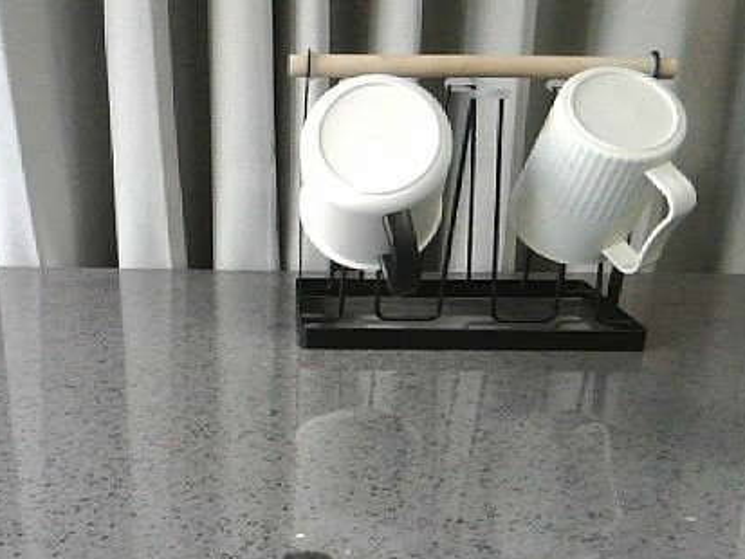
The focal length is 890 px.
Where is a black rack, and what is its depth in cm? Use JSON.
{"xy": [345, 307], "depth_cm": 65.4}
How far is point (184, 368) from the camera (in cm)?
53.6
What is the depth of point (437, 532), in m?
0.358
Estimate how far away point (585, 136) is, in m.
0.503
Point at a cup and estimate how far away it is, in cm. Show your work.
Pixel: (610, 136)
Endpoints: (538, 139), (690, 210)
Apparent size = sqrt((690 - 538)**2 + (210 - 139)**2) = 168 px
True size ~ 9.6 cm
Distance = focal length * true size / apparent size = 890 * 9.6 / 168 = 50.9 cm
